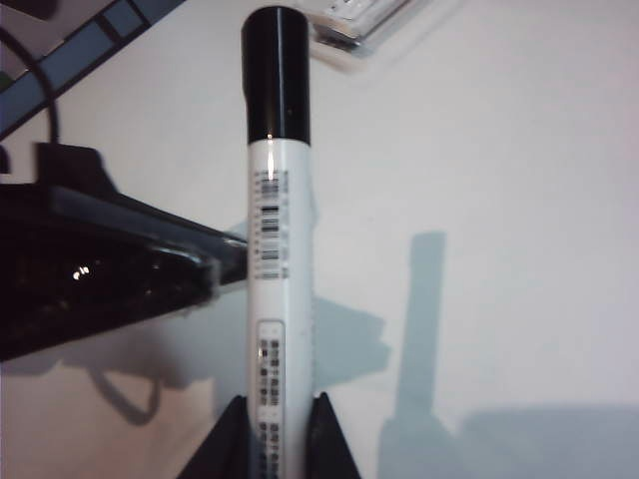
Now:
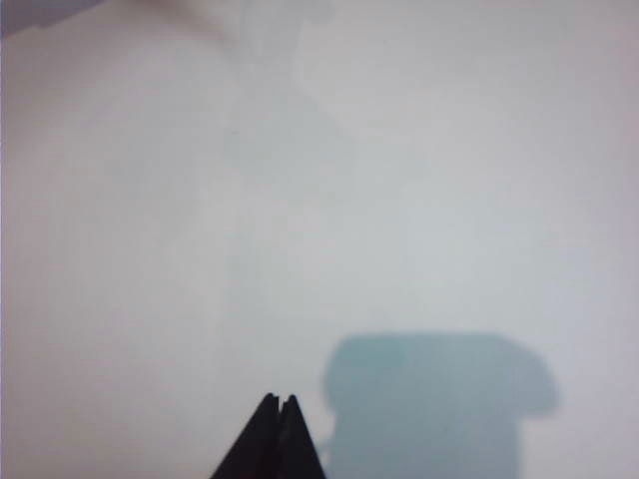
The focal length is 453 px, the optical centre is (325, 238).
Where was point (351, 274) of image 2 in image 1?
[512, 390]
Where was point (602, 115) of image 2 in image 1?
out of view
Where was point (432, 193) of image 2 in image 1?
[612, 294]
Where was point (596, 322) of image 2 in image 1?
out of view
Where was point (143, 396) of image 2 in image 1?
out of view
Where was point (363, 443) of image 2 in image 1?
out of view
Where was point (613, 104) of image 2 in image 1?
out of view
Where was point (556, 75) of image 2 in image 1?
out of view
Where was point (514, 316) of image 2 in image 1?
out of view
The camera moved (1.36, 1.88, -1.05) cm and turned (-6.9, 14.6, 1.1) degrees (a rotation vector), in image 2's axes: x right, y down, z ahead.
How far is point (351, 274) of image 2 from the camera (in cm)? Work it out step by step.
Match in image 1: (512, 390)
Lens distortion: small
With the camera's turn undone = (512, 390) rotated by (6.9, -14.6, -1.1) degrees = (386, 321)
Parallax in y = 321 - 274 = 47 px
Pixels from centre = 321 - 238 = 83 px
Depth = (focal length · move down - pixels from centre · move ahead) / parallax = (453 · 1.88 - 83 · (-1.05)) / 47 = (851.64 - (-87.15)) / 47 = 938.79 / 47 = 20.0 cm
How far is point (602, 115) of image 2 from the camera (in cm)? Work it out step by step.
Match in image 1: out of view, so can't triangulate
Estimated depth ≈ 21.6 cm
